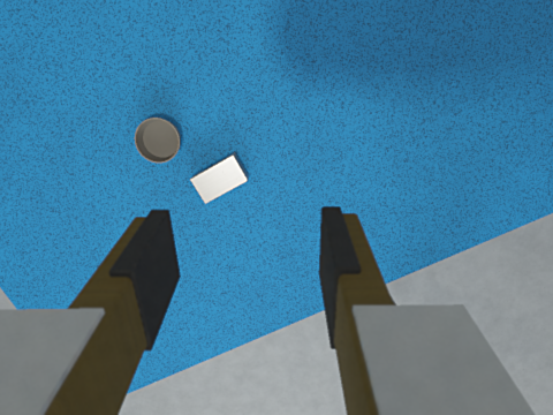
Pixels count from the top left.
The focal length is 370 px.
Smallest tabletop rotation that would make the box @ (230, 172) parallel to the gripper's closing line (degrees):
28
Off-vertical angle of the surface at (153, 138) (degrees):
90
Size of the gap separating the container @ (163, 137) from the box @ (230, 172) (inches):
1.2
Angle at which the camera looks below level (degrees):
74
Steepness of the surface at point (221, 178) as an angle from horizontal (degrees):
0
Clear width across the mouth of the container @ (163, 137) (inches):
1.9
